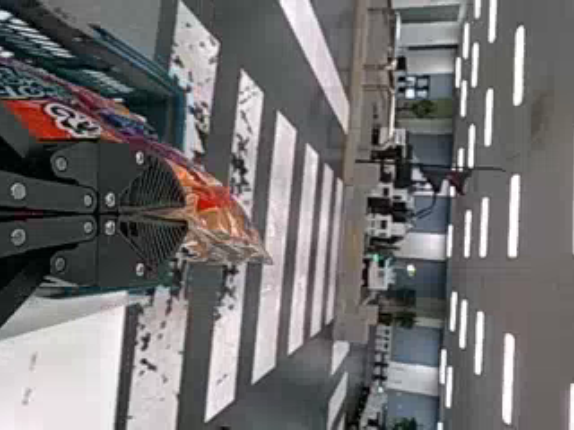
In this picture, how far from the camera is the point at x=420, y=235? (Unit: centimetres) Around 1325 centimeters
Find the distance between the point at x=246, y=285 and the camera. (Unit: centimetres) Around 287 centimeters
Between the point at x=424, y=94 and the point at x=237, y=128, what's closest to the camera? The point at x=237, y=128
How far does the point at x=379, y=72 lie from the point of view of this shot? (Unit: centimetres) Around 664 centimeters
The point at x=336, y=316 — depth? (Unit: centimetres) Around 636 centimeters
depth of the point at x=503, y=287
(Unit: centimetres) Around 605 centimeters
